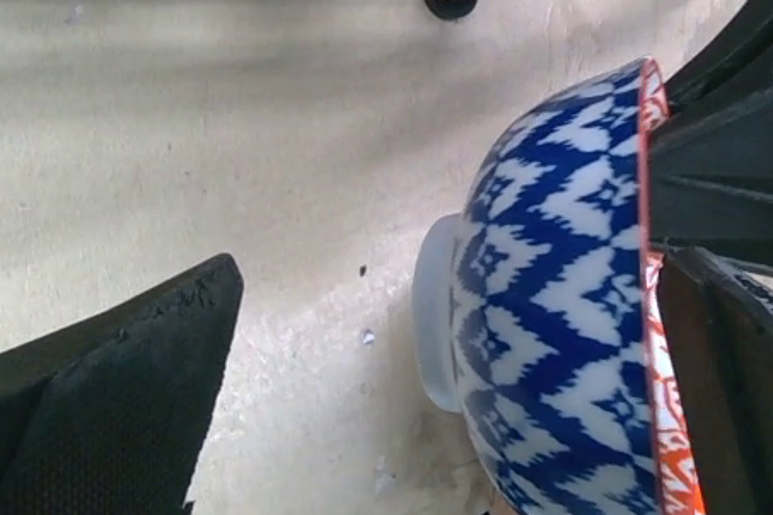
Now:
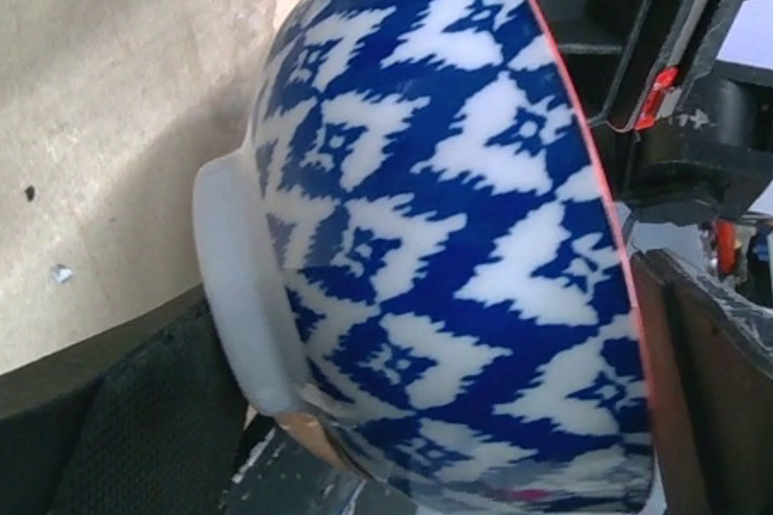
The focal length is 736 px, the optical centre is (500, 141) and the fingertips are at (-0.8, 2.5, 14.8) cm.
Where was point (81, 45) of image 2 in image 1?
[423, 172]
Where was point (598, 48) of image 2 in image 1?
out of view
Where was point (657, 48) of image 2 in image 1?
out of view
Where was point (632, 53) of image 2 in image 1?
out of view
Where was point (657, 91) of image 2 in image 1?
out of view
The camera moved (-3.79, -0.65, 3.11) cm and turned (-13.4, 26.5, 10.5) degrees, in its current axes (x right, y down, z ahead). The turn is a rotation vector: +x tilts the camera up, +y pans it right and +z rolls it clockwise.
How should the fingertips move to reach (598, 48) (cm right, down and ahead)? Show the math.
Same point in image 1: out of view, so can't triangulate
Depth ≈ 18.4 cm
Right of the camera = (x − centre x) × depth / focal length = (598 − 500) × 18.4 / 736 = 2.4 cm
Down from the camera = (y − centre y) × depth / focal length = (48 − 141) × 18.4 / 736 = -2.3 cm
Offset = (right, down, depth) − fingertips = (2.4, -2.3, 18.4) − (-0.8, 2.5, 14.8) = (3.2, -4.8, 3.6) cm
If I closed now, would that point be between the fingertips? no
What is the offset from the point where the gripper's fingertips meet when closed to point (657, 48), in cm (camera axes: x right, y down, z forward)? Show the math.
Same point in image 1: out of view, so can't triangulate
Depth ≈ 18.2 cm
Right of the camera = (x − centre x) × depth / focal length = (657 − 500) × 18.2 / 736 = 3.9 cm
Down from the camera = (y − centre y) × depth / focal length = (48 − 141) × 18.2 / 736 = -2.3 cm
Offset = (right, down, depth) − fingertips = (3.9, -2.3, 18.2) − (-0.8, 2.5, 14.8) = (4.7, -4.8, 3.4) cm
If I closed now, would that point be between the fingertips? no
